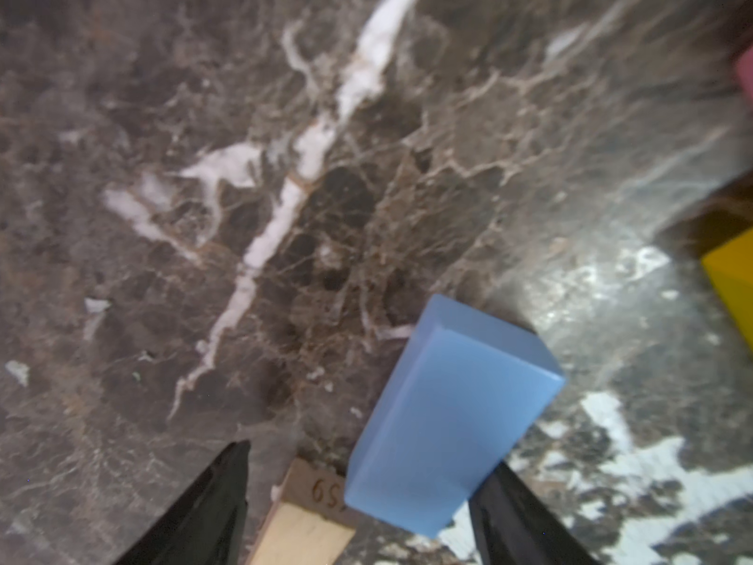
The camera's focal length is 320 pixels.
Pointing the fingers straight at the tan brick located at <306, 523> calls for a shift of 1.5 cm left and 1.6 cm down.
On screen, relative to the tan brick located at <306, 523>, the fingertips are higher.
